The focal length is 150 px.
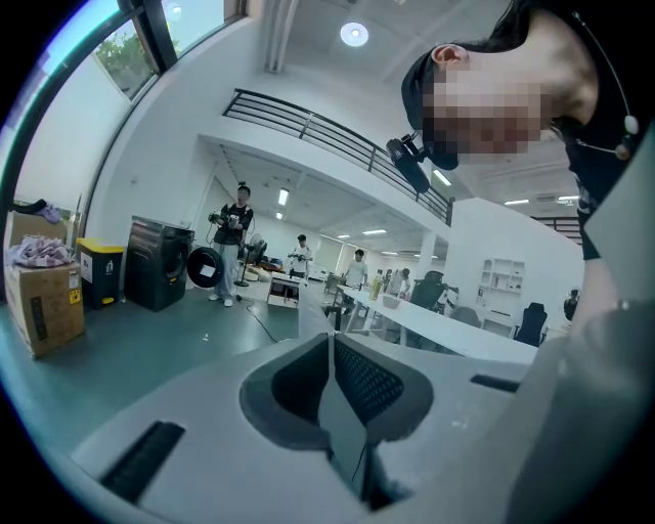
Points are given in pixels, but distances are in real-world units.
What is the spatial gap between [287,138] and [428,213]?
3.37 metres

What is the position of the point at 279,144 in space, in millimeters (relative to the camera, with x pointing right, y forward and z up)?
(-784, 2049, 1824)

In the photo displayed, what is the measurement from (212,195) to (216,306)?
3.08 meters

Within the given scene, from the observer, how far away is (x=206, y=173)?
235.0cm

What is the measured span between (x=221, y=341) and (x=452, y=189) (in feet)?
23.89

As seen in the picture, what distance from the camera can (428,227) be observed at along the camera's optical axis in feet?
10.77

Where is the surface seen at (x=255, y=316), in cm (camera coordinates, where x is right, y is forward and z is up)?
(-92.4, 175.7, -70.6)

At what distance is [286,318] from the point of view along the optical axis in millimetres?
1970

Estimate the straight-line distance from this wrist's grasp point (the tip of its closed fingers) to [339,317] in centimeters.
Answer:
93.3

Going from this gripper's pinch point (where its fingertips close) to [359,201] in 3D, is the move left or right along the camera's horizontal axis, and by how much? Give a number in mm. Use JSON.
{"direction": "right", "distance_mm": 696}

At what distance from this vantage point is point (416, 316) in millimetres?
761

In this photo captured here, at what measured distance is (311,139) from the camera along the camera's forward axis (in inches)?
94.04

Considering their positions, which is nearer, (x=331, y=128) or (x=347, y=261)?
(x=331, y=128)

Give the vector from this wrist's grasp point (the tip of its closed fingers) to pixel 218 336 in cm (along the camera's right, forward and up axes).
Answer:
(-100.6, 102.5, -63.2)

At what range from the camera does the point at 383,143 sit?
2.92 m

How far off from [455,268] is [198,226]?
20.427ft

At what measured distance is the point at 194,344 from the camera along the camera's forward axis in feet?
2.96

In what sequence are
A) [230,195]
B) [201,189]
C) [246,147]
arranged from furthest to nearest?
[230,195] > [201,189] > [246,147]

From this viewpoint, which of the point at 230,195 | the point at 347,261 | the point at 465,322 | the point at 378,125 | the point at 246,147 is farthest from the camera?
the point at 347,261

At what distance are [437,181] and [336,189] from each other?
387.6 cm

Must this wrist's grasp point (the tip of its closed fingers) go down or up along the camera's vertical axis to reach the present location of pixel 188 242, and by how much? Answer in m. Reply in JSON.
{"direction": "up", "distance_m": 0.256}

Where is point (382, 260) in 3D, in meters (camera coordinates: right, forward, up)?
(2.256, 6.437, -0.010)

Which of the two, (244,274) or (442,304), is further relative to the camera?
(244,274)

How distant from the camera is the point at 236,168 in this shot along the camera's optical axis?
3127 mm

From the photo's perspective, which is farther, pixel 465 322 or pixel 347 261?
pixel 347 261

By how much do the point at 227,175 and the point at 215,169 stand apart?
783 millimetres

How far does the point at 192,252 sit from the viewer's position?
1.43m
